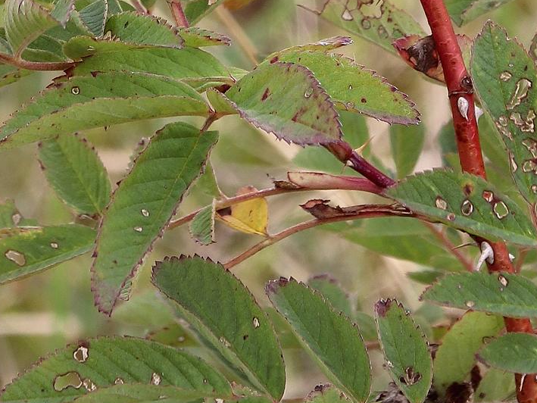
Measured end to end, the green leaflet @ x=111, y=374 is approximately 40 millimeters.
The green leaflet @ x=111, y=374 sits 334 millimeters from the camera.
